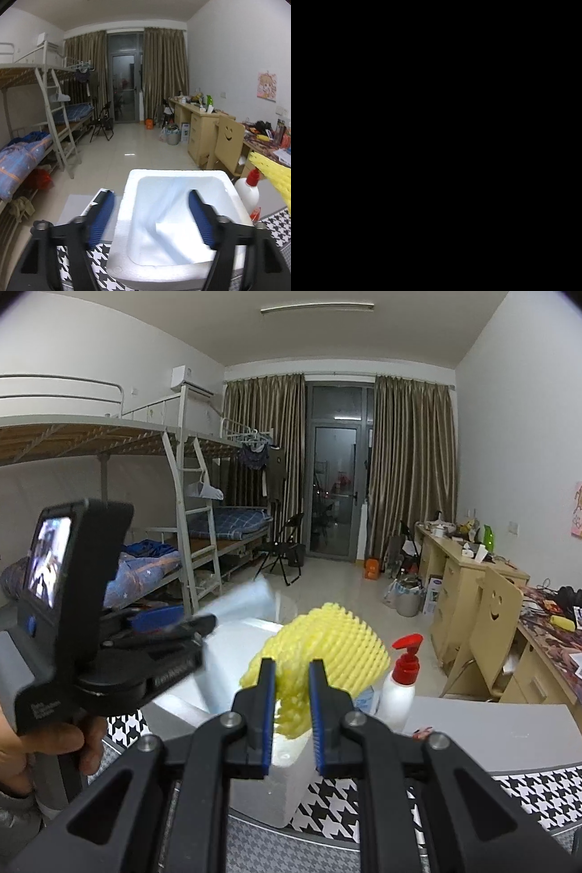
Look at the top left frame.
Question: Depth to the spot at pixel 183,80, please. Answer in a sentence.
Answer: Seen from the camera, the spot at pixel 183,80 lies at a depth of 11 ft.

Question: Between the blue mask at 160,208 and the white foam box at 232,192, what's closest to the camera? Answer in a sentence.
Answer: In the comparison between the blue mask at 160,208 and the white foam box at 232,192, the closer to the camera is the white foam box.

Question: Between the spot at pixel 127,197 and the spot at pixel 126,148, what's closest to the camera? Answer in a sentence.
Answer: Comparing the spot at pixel 127,197 with the spot at pixel 126,148, the nearer to the camera is the spot at pixel 127,197.

Question: Can you measure the spot at pixel 126,148 to the white foam box at 232,192? Answer in a sentence.
Answer: The distance of the spot at pixel 126,148 from the white foam box at 232,192 is about 7 ft.

Question: Depth comparison between the spot at pixel 36,112 and the spot at pixel 69,88: which is farther? Answer in a sentence.
Answer: Out of the spot at pixel 36,112 and the spot at pixel 69,88, the one further from the camera is the spot at pixel 69,88.

Question: Who's closer to the camera, the spot at pixel 125,197 or the spot at pixel 136,99? Answer in a sentence.
Answer: From the camera's viewpoint, the closer of the spot at pixel 125,197 and the spot at pixel 136,99 is the spot at pixel 125,197.

Question: Could you tell me how far apart the spot at pixel 36,112 and the spot at pixel 125,197 really are? Answer in a sentence.
Answer: Going straight from the spot at pixel 36,112 to the spot at pixel 125,197 covers 10 ft.

